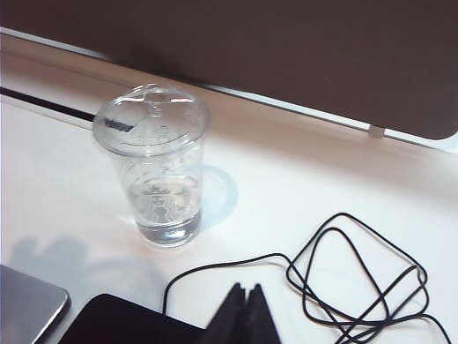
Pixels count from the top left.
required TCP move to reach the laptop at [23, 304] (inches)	8.6 to the left, then 8.3 down, then 6.0 forward
